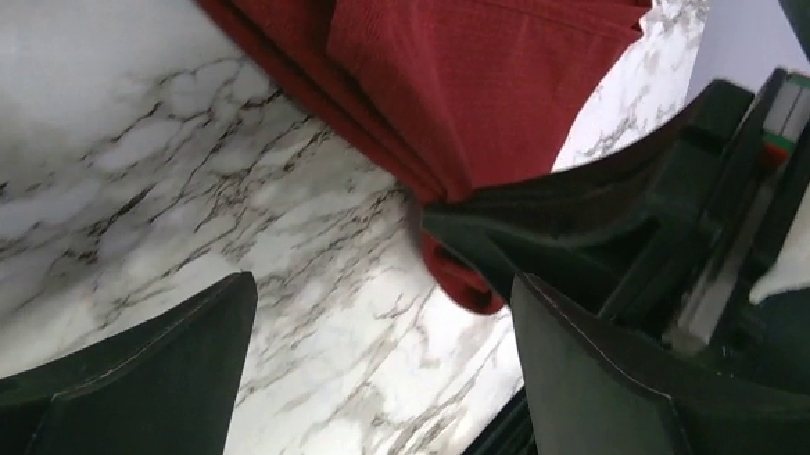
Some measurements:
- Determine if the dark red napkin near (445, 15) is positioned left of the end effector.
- no
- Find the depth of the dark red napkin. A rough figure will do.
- 22 cm or so.
